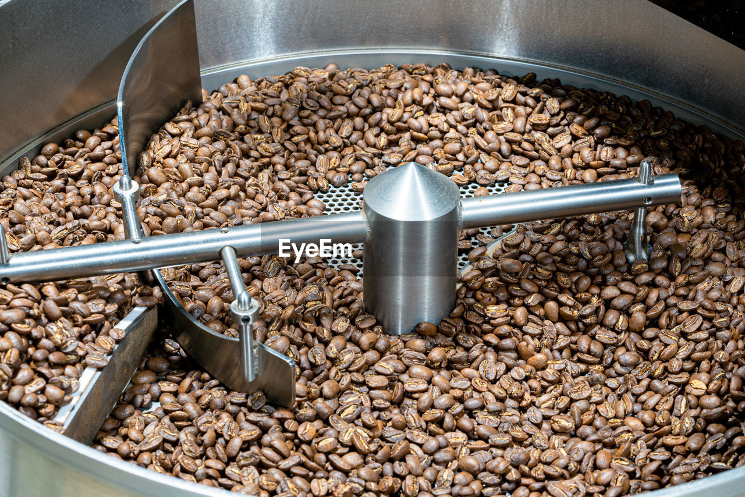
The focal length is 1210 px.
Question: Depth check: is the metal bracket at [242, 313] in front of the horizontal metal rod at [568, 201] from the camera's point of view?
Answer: Yes

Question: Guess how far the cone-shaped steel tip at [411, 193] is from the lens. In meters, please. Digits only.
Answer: 0.655

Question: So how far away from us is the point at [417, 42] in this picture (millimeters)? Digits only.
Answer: 902

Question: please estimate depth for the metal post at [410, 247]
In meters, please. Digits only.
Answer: 0.656

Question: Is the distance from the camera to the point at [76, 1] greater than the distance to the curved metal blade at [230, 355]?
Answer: Yes

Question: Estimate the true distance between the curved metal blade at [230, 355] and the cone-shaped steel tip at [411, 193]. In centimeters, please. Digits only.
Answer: 13.1

